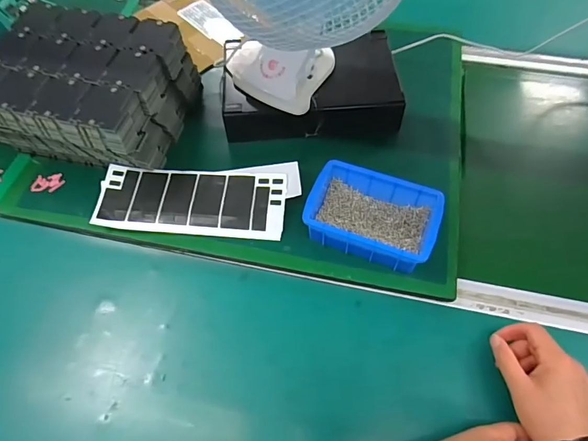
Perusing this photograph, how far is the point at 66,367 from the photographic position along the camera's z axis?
18.20 inches

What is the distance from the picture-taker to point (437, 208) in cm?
46.4

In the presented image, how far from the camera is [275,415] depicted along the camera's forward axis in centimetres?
43.9

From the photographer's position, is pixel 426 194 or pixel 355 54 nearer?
pixel 426 194

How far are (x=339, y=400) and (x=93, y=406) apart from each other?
10.44 inches

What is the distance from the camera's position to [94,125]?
1.514 feet

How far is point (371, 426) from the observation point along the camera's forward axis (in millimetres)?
433

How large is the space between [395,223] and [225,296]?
225 mm

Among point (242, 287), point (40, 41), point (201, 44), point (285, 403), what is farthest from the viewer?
point (201, 44)

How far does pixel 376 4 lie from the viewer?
1.378 feet

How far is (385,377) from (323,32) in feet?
1.277

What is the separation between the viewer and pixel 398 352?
45.0 cm

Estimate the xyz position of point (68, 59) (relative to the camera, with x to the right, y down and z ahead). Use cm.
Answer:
(-29.0, -20.7, 52.1)

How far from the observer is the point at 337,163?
503 millimetres

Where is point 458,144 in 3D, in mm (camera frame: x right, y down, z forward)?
(239, -111, 589)

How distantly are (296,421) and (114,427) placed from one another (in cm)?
19.1

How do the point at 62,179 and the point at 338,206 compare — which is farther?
the point at 62,179

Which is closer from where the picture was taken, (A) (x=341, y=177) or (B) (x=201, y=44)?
(A) (x=341, y=177)

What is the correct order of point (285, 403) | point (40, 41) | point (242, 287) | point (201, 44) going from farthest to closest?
point (201, 44) > point (40, 41) > point (242, 287) > point (285, 403)

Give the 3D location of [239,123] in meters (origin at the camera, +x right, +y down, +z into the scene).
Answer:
(-0.076, -0.136, 0.565)

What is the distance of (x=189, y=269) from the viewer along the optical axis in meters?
0.506

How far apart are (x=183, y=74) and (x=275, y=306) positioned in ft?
1.154

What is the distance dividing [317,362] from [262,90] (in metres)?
0.355
